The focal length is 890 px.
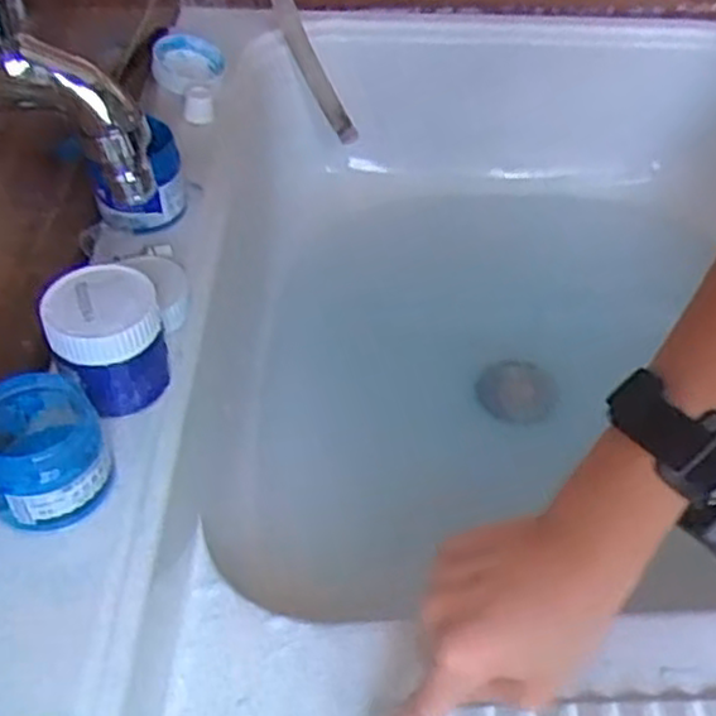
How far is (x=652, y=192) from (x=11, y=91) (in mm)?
739

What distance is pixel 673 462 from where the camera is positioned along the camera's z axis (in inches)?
14.29

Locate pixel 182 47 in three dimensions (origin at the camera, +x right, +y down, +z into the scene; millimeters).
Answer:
(-142, -251, 720)

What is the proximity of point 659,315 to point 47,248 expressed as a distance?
63.3cm

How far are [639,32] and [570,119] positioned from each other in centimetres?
9.8

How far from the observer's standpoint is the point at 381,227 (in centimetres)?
89.7

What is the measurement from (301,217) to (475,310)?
0.728ft

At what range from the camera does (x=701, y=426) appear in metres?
0.358

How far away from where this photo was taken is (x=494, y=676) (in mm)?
381

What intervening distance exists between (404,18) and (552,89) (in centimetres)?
15.5

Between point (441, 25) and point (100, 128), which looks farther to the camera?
point (441, 25)

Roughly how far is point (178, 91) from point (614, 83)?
0.415 m

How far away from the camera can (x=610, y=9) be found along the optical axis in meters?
0.866

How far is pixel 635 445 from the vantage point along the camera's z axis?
1.231ft

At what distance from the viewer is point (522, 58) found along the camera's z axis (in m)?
0.832

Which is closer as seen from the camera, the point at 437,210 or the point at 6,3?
the point at 6,3

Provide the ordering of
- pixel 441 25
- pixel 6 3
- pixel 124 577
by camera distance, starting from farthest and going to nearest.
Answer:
pixel 441 25 > pixel 124 577 > pixel 6 3

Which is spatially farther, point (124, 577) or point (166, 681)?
point (166, 681)

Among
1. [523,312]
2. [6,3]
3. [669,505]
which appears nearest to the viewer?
[6,3]

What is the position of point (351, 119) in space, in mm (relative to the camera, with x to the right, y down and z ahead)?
(-6, -228, 855)

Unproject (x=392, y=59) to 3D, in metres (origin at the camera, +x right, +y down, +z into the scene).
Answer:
(0.032, -0.278, 0.833)

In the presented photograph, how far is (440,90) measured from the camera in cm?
84.8

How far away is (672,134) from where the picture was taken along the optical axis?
861 mm
